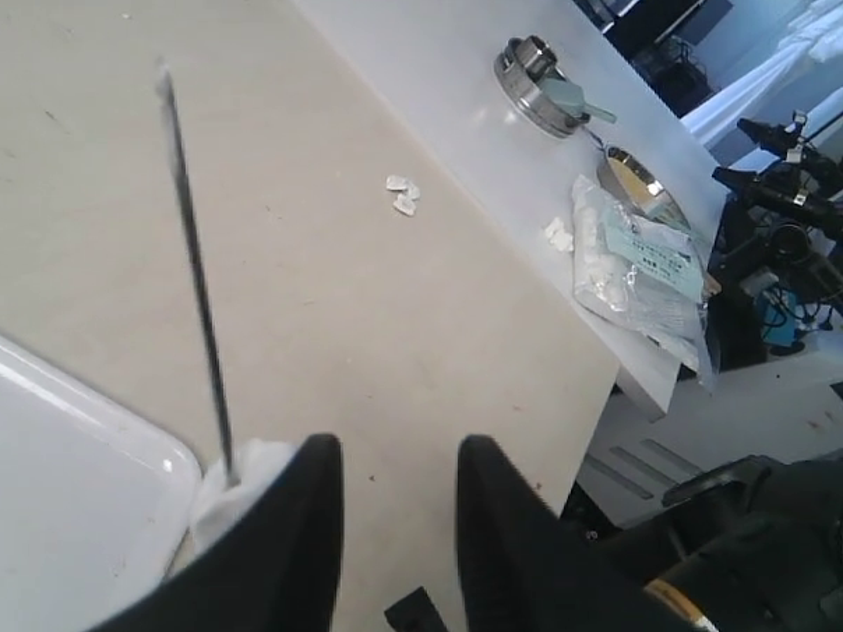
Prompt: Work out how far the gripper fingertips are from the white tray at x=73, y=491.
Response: Approx. 322mm

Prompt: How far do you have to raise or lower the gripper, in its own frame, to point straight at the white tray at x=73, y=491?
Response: Down by 159mm

